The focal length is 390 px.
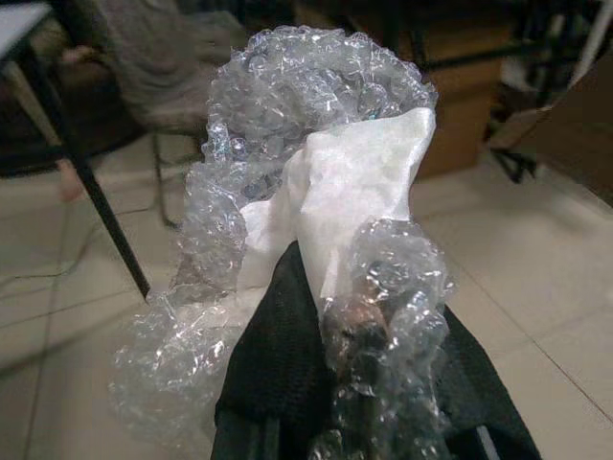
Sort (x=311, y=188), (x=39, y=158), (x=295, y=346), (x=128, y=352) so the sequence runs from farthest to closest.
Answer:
1. (x=39, y=158)
2. (x=128, y=352)
3. (x=311, y=188)
4. (x=295, y=346)

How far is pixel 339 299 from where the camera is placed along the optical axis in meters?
0.062

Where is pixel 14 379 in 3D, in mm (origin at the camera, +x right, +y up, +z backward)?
(-691, -352, -918)

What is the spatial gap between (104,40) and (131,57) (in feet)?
0.221

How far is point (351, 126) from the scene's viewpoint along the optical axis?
0.100 metres

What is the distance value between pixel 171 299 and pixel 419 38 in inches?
41.29

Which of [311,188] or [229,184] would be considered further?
[229,184]

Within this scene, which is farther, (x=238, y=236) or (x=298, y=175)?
(x=238, y=236)

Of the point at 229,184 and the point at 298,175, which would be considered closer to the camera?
the point at 298,175

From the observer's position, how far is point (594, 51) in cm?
117.1

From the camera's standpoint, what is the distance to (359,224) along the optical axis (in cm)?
7.0

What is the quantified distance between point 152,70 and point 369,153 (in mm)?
1102

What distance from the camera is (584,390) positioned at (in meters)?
0.862

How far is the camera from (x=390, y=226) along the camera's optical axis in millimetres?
66

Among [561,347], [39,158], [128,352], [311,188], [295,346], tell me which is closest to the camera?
[295,346]

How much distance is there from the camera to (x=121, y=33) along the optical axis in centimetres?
92.7

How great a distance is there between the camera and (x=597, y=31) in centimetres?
113.6

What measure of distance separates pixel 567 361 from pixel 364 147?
1.057 metres

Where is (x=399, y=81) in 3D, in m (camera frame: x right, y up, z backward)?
(0.025, 0.041, -0.109)

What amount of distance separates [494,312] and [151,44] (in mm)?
1137

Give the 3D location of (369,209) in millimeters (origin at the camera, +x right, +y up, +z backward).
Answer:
(11, 4, -72)

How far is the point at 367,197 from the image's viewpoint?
0.076 meters

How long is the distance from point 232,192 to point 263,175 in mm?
11
